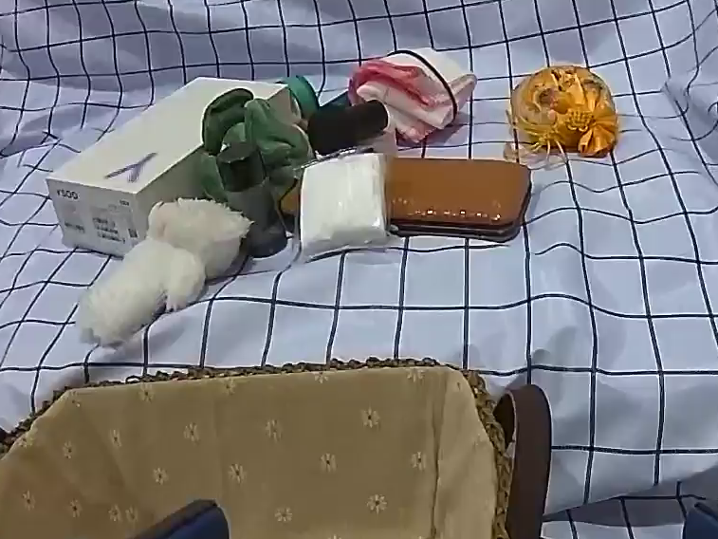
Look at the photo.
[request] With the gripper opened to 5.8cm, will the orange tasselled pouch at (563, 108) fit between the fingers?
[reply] no
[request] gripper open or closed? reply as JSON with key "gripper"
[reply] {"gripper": "open"}
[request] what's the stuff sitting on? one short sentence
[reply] It's on a white cloth with a dark grid pattern.
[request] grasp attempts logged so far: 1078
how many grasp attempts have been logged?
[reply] 1078 grasp attempts
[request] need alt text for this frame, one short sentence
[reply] Assorted household items piled behind a fabric-lined basket, seen from a gripper camera.
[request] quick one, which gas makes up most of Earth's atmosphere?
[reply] nitrogen
